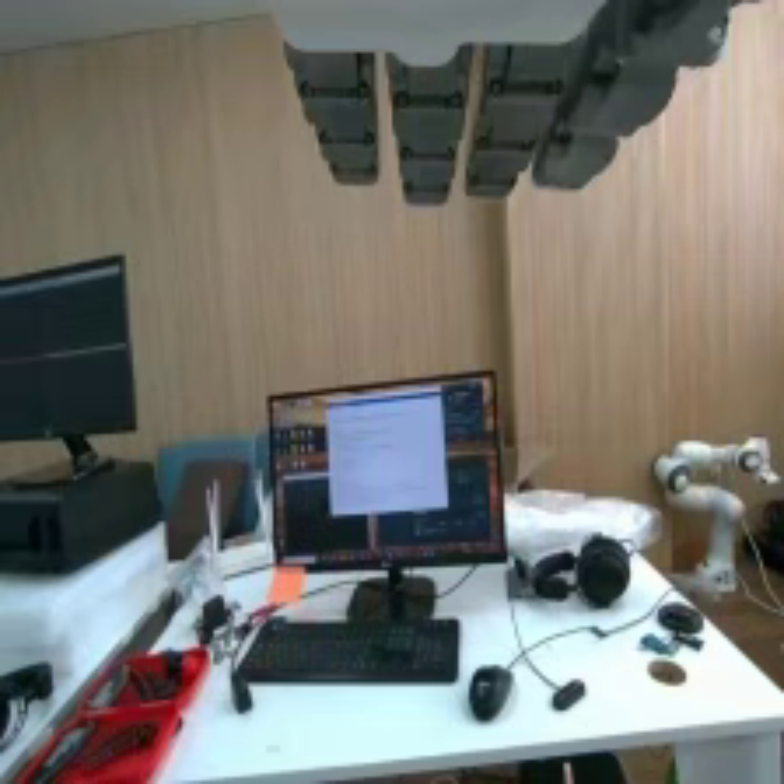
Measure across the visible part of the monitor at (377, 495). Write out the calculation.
Real span ≈ 53.4 cm
Edge pixels: (275, 502), (502, 488)
Apparent span = √((502 - 275)² + (502 - 488)²) = 227 px
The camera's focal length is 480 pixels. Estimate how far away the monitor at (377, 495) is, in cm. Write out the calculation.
Depth = focal length × real span / apparent span = 480 × 53.4 / 227 = 112.9 cm
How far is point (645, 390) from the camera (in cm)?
264.3
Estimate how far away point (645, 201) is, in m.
2.568
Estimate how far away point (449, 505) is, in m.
1.084
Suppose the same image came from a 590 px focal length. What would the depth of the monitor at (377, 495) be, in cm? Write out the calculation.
Depth = focal length × real span / apparent span = 590 × 53.4 / 227 = 138.8 cm
